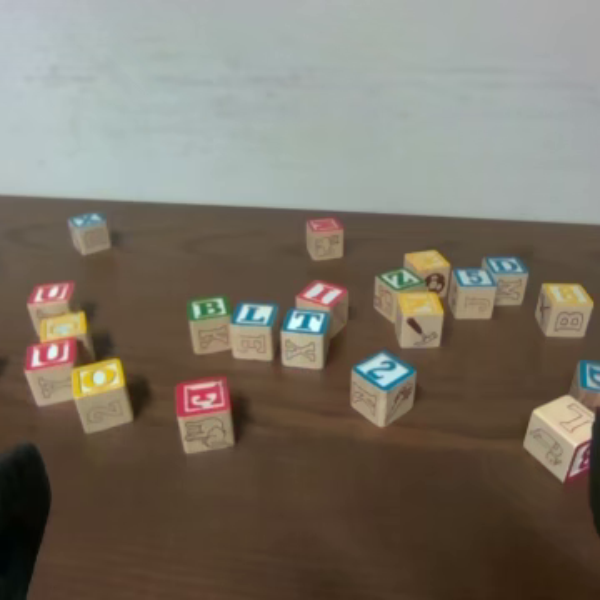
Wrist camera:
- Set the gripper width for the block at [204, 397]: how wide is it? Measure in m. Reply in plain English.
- I'd estimate 0.029 metres.
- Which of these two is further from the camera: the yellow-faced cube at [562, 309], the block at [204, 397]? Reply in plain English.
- I think the yellow-faced cube.
